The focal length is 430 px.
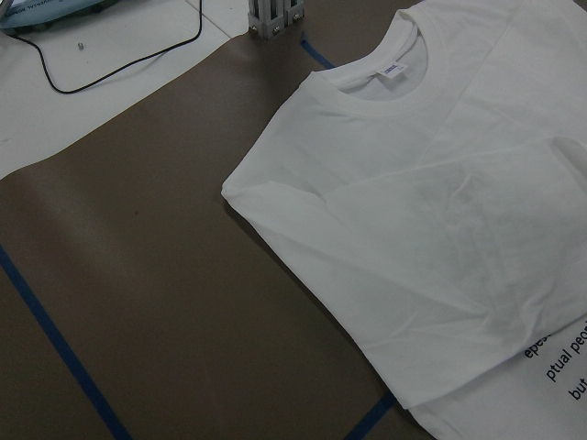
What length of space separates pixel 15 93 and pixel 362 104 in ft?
1.66

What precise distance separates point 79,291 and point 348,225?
10.11 inches

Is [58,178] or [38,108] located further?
[38,108]

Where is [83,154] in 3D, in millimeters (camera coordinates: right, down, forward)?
(-222, -72, 449)

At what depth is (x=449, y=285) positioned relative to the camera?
0.39 m

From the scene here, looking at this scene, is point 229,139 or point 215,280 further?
point 229,139

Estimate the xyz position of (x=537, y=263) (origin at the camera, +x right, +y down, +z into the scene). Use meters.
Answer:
(0.227, 0.038, 0.397)

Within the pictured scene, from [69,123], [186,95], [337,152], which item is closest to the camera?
[337,152]

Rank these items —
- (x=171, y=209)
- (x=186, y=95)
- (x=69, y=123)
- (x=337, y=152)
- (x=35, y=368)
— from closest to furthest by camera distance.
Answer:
(x=35, y=368), (x=171, y=209), (x=337, y=152), (x=186, y=95), (x=69, y=123)

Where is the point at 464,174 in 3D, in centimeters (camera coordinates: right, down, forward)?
(17.6, -4.9, 44.0)

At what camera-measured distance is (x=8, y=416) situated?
34.2 centimetres

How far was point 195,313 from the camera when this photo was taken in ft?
1.24

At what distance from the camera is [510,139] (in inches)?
18.09

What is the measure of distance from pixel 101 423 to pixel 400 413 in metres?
0.24

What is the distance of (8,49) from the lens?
2.153 ft

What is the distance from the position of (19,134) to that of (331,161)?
444 millimetres

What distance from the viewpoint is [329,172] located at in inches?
17.39

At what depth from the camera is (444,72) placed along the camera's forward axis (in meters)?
0.50

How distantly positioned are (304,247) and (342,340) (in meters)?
0.09

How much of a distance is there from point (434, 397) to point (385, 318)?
0.07m

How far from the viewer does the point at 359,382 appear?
1.162 feet

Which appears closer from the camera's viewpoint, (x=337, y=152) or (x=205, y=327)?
(x=205, y=327)

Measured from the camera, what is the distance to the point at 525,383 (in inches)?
13.87
